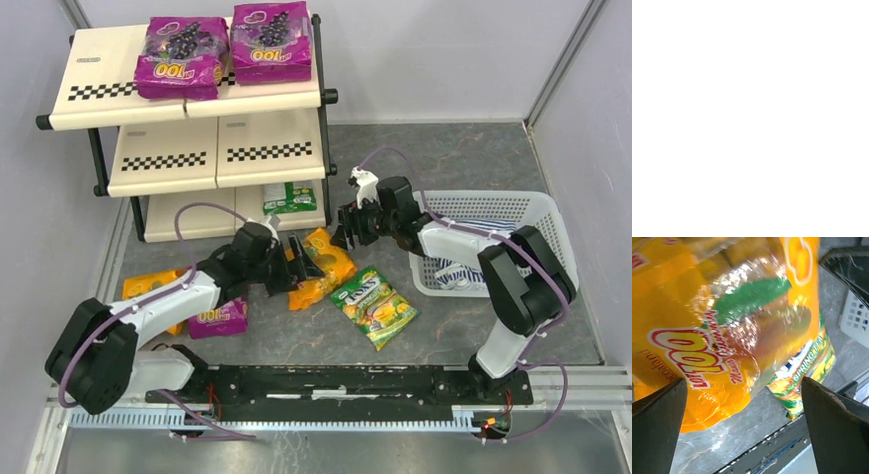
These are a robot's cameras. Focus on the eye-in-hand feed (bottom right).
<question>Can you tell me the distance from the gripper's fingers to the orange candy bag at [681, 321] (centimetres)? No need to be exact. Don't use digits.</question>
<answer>six centimetres</answer>
